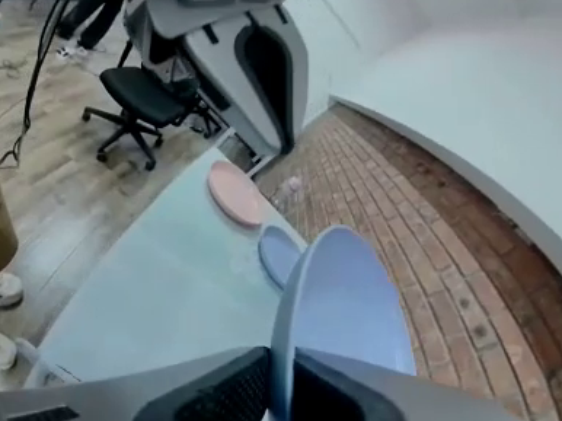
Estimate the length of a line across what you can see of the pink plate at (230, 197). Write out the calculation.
Physical size: about 25.7 cm
Edge pixels: (212, 163), (259, 225)
Size in the image = sqrt((259 - 212)^2 + (225 - 163)^2) = 78 px
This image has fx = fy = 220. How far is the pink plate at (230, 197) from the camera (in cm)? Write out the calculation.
Depth = focal length * physical size / size in the image = 220 * 25.7 / 78 = 72.5 cm
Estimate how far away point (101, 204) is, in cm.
104.9
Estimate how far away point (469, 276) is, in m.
0.474
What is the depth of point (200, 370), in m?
0.079
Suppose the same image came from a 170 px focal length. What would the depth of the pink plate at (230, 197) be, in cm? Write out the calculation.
Depth = focal length * physical size / size in the image = 170 * 25.7 / 78 = 56.0 cm
